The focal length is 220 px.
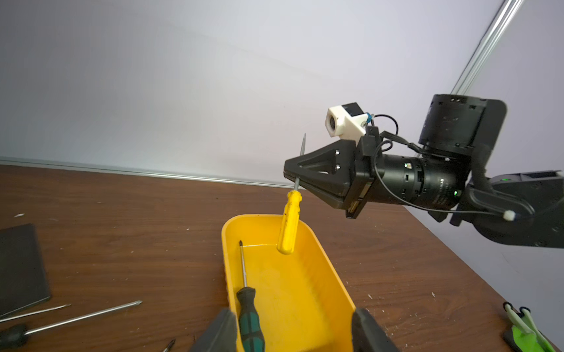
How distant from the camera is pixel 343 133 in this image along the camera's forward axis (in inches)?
12.00

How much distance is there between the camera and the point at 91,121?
0.482 meters

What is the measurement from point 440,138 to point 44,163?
68.3cm

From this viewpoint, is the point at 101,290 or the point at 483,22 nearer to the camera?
the point at 101,290

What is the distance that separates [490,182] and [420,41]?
53.0cm

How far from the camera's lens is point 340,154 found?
0.247 m

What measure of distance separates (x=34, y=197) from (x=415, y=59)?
88.0 cm

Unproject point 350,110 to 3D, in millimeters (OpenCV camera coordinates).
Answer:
(93, -82, 301)

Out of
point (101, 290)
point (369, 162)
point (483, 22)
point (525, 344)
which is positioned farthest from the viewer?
point (483, 22)

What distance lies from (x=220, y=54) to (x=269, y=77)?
0.373 ft

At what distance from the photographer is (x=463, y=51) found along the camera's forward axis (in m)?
0.634

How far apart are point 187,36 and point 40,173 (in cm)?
36.9

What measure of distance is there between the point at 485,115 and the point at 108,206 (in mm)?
562

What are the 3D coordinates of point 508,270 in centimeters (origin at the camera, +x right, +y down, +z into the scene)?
(57.4, 22.3, 52.5)

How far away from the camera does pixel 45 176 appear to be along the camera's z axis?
433 mm

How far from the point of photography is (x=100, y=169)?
0.494 m

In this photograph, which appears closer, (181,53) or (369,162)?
(369,162)

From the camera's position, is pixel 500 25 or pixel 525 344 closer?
pixel 525 344

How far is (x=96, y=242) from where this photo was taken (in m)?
0.348

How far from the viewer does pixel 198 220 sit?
0.446 m

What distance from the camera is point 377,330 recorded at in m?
0.075

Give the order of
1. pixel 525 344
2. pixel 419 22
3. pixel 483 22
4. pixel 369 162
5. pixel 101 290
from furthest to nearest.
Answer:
pixel 483 22 → pixel 419 22 → pixel 525 344 → pixel 101 290 → pixel 369 162

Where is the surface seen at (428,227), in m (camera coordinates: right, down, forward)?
(0.500, 0.166, 0.728)
